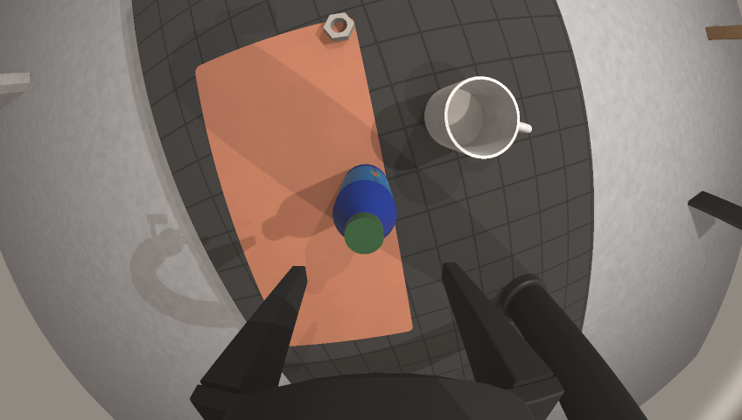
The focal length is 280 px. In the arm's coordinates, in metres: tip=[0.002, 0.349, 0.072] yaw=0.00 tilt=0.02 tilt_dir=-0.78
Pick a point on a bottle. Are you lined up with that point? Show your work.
Bottle: at (366, 206)
Spot straight below the gripper: (371, 205)
Gap right in the image ≈ -0.005 m
Gap up in the image ≈ 0.000 m
Image right, in the arm's axes = (cos(yaw), sin(yaw)) = (cos(0.00), sin(0.00)) = (1.000, 0.000)
Image up, in the arm's axes = (-sin(yaw), cos(yaw)) = (0.000, 1.000)
Move = gap right × image right + gap up × image up = -0.005 × (1.000, 0.000) + 0.000 × (0.000, 1.000) = (-0.005, 0.000) m
Goal = tip + move = (0.002, 0.349) + (-0.005, 0.000) = (-0.003, 0.349) m
Length of the move = √((-0.005)² + 0.000²) = 0.005 m
Lined up (within 0.02 m)? 0.005 < 0.02, so yes
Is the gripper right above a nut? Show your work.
Nut: at (339, 19)
Spot straight below the gripper: (371, 205)
Gap right in the image ≈ -0.033 m
Gap up in the image ≈ 0.200 m
Image right, in the arm's axes = (cos(yaw), sin(yaw)) = (cos(0.00), sin(0.00)) = (1.000, 0.000)
Image up, in the arm's axes = (-sin(yaw), cos(yaw)) = (0.000, 1.000)
Move = gap right × image right + gap up × image up = -0.033 × (1.000, 0.000) + 0.200 × (0.000, 1.000) = (-0.033, 0.200) m
Goal = tip + move = (0.002, 0.349) + (-0.033, 0.200) = (-0.031, 0.549) m
Length of the move = √((-0.033)² + 0.200²) = 0.203 m
Lined up (within 0.02 m)? 0.203 ≥ 0.02, so no
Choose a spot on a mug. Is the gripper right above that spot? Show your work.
Mug: at (474, 117)
Spot straight below the gripper: (371, 205)
Gap right in the image ≈ 0.137 m
Gap up in the image ≈ 0.074 m
Image right, in the arm's axes = (cos(yaw), sin(yaw)) = (cos(0.00), sin(0.00)) = (1.000, 0.000)
Image up, in the arm's axes = (-sin(yaw), cos(yaw)) = (0.000, 1.000)
Move = gap right × image right + gap up × image up = 0.137 × (1.000, 0.000) + 0.074 × (0.000, 1.000) = (0.137, 0.074) m
Goal = tip + move = (0.002, 0.349) + (0.137, 0.074) = (0.139, 0.423) m
Length of the move = √(0.137² + 0.074²) = 0.156 m
Lined up (within 0.02 m)? 0.156 ≥ 0.02, so no
